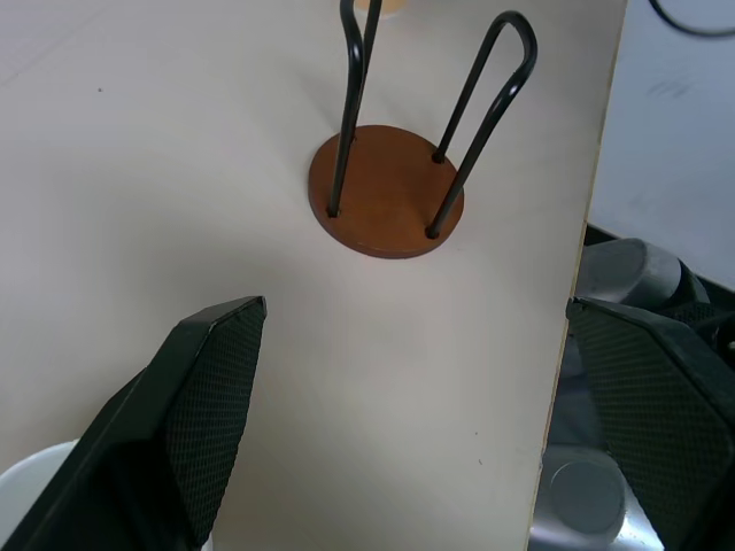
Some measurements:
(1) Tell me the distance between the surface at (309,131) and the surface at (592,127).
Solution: 23.1 centimeters
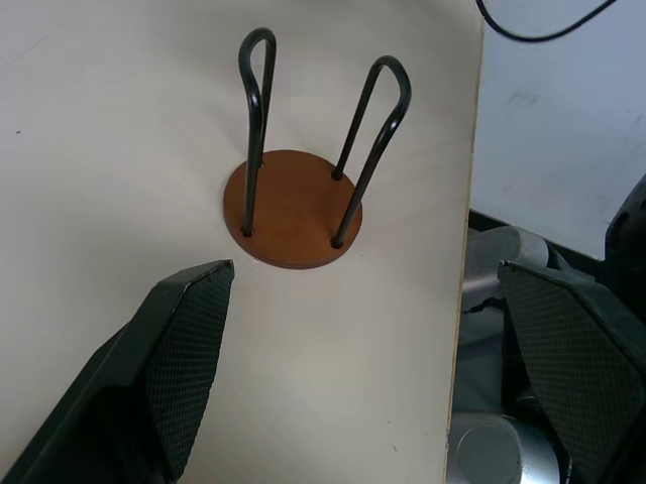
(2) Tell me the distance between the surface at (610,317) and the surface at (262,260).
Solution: 21.9 centimeters
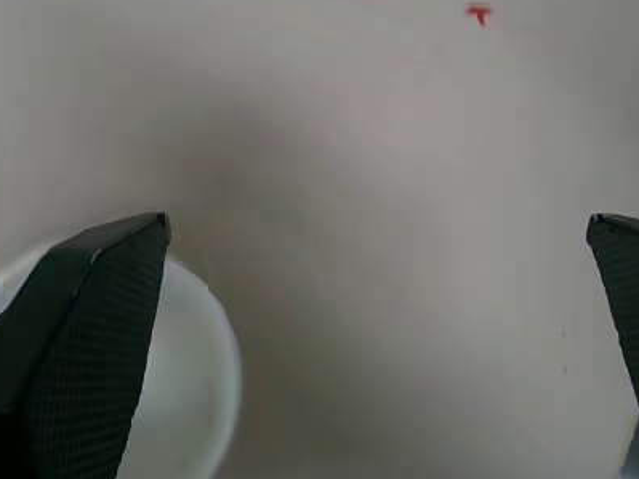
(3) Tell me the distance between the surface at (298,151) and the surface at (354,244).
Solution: 4.6 centimeters
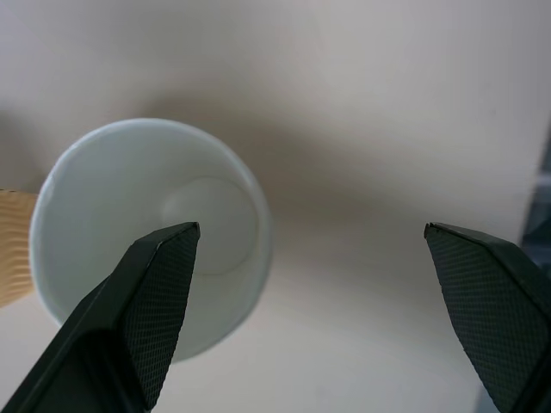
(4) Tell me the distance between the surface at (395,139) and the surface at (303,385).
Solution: 14.5 centimeters
